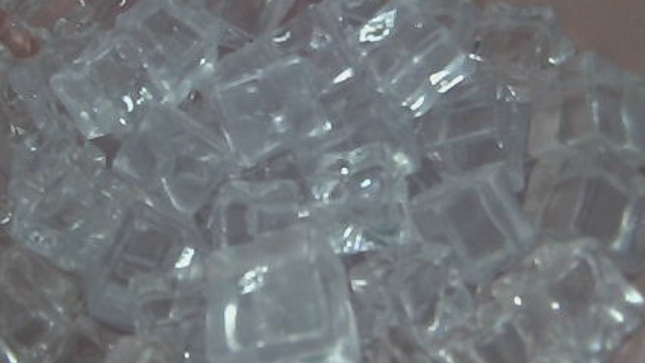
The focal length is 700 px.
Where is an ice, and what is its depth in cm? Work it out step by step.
Position in the image: (280, 316)
Opposite edges: (207, 318), (346, 291)
Span in pixels = sqrt((346 - 207)^2 + (318 - 291)^2) = 142 px
True span ≈ 2.9 cm
Depth = focal length * true span / span in pixels = 700 * 2.9 / 142 = 14.3 cm
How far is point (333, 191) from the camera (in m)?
0.167
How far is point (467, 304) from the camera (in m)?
0.144
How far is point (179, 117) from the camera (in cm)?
18.5
